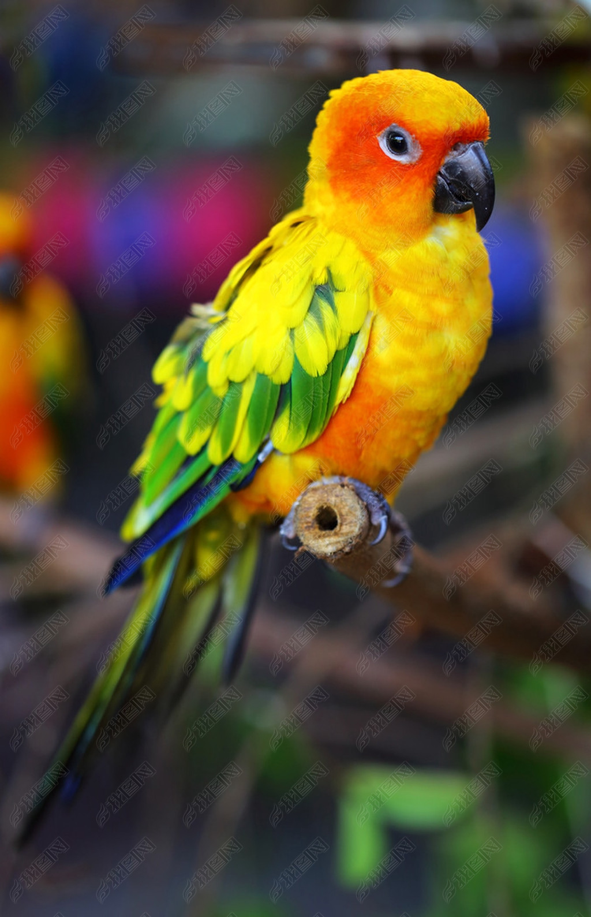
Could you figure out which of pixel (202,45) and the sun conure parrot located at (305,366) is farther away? Pixel (202,45).
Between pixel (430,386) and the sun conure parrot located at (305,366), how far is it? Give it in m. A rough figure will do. Roughly 0.04 metres.
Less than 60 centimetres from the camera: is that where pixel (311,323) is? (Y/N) Y.
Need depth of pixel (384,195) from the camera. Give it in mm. Roughly 304 millimetres.
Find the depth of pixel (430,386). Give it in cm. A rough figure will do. Roughly 32 centimetres.
